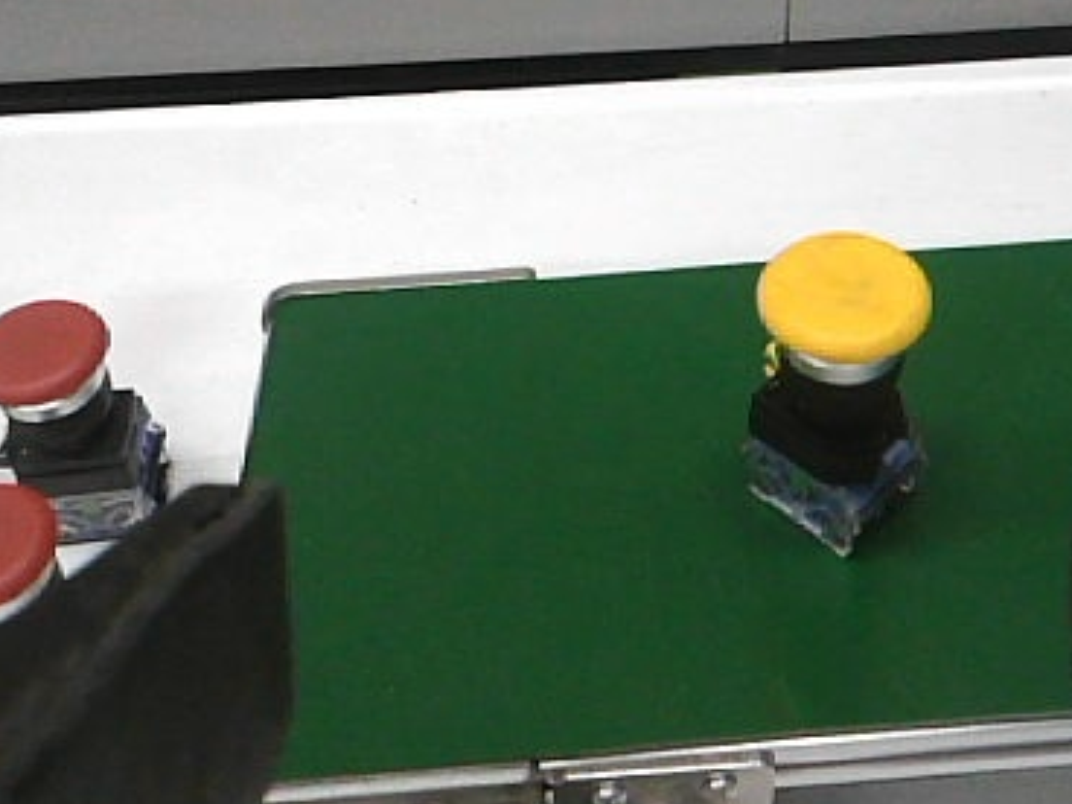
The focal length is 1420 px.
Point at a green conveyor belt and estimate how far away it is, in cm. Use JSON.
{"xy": [540, 569], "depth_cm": 34.8}
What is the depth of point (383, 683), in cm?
32.7
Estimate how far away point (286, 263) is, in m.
0.53
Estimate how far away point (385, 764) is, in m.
0.31
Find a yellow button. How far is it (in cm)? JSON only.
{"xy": [843, 298], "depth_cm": 31.1}
